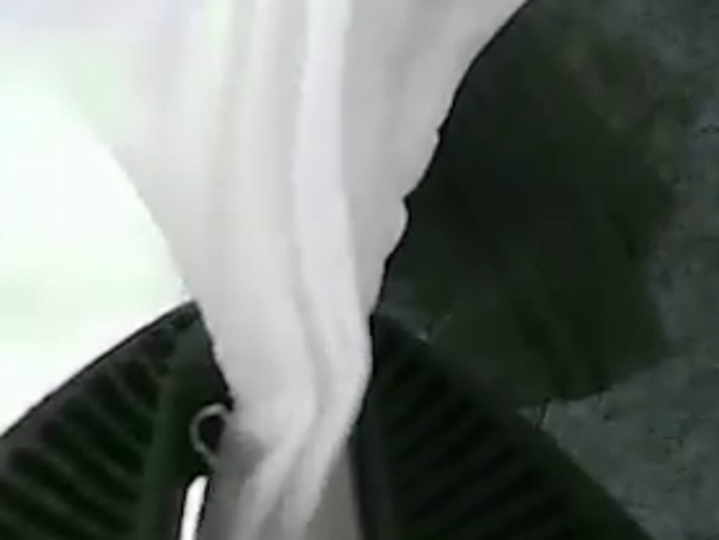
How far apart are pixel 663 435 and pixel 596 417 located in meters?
0.012

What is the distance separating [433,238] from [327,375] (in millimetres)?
96

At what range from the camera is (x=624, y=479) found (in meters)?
0.218

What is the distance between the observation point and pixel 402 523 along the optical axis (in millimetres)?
102

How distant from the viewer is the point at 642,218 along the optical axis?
0.211 m

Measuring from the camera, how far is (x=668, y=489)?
21.8cm

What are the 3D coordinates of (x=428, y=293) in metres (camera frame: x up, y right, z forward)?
(-0.004, 0.012, 0.213)

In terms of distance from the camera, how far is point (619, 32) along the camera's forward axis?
8.14 inches

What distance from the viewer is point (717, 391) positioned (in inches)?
8.48

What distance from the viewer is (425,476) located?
0.107 metres

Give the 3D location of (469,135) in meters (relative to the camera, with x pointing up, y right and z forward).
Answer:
(0.024, 0.020, 0.209)

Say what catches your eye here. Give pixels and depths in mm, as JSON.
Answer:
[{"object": "dark shirt", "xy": [539, 233], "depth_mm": 212}]

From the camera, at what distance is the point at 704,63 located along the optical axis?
20.7 cm

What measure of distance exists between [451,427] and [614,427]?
0.368 feet

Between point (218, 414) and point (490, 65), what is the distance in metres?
0.107
